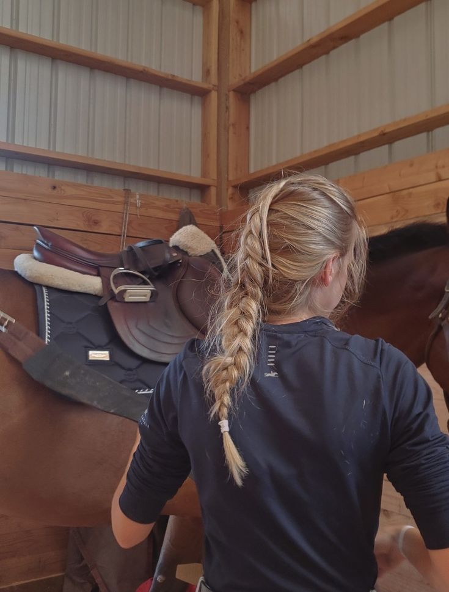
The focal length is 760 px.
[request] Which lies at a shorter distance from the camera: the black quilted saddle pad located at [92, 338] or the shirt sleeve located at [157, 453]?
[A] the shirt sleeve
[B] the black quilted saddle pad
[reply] A
